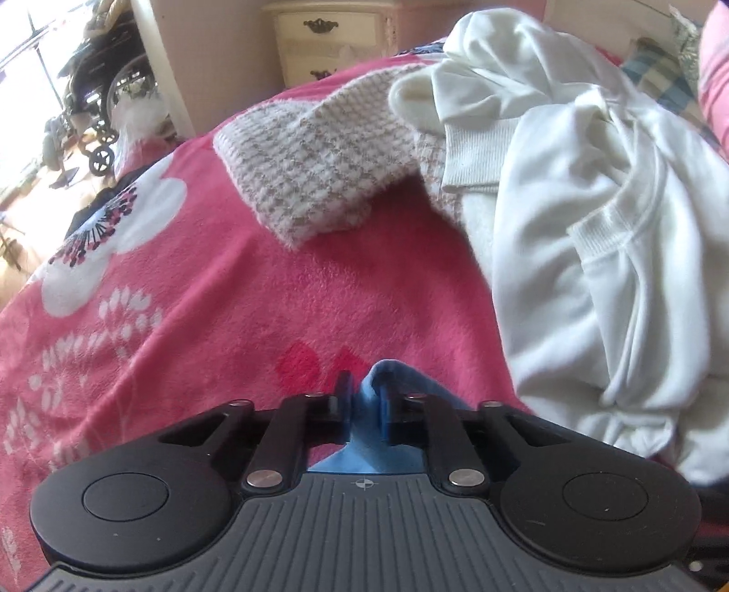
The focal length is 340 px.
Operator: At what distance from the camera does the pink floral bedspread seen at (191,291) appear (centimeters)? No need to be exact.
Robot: 22 cm.
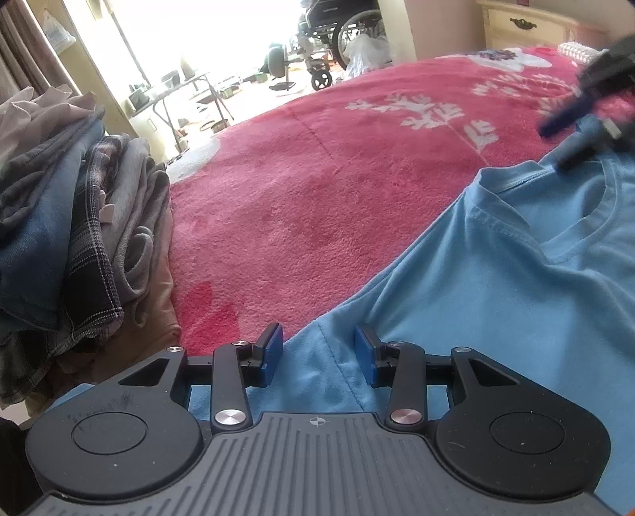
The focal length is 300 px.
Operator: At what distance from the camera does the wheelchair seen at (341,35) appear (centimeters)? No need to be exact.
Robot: 138 cm.
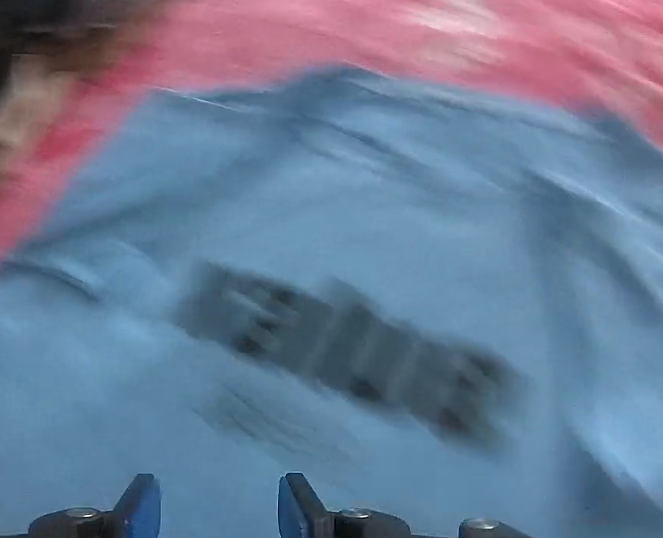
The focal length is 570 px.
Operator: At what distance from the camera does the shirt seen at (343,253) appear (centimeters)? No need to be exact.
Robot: 31 cm.
